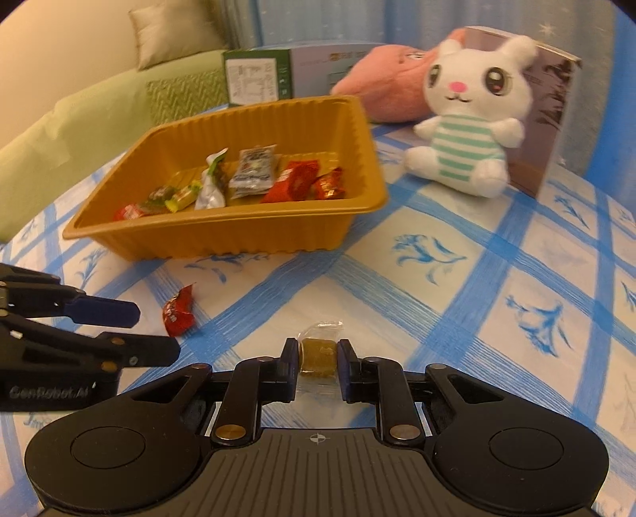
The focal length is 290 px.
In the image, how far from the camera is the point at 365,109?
0.379 meters

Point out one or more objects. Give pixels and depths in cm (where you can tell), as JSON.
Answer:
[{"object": "blue-checked tablecloth", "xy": [456, 310], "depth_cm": 19.2}, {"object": "clear wrapper", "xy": [318, 353]}]

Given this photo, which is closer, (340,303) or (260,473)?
(260,473)

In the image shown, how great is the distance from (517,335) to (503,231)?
0.115 metres

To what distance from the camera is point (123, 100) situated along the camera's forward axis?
0.913m

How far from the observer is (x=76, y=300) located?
139 mm

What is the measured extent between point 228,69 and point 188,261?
433 mm

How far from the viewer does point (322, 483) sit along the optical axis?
1.69 inches

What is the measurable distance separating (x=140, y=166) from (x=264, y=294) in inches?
9.32

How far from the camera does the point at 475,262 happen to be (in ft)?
0.717

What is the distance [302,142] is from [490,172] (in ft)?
0.695

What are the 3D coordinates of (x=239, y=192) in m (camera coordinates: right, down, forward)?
(-0.076, -0.080, 0.275)

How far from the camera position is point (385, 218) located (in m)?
0.258

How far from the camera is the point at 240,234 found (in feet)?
0.687

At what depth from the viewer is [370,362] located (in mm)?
95

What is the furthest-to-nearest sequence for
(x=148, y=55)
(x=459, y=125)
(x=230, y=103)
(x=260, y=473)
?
(x=148, y=55)
(x=230, y=103)
(x=459, y=125)
(x=260, y=473)

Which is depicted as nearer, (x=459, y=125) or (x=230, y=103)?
(x=459, y=125)

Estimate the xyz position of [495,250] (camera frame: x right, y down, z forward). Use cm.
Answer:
(15.4, -2.1, 22.6)
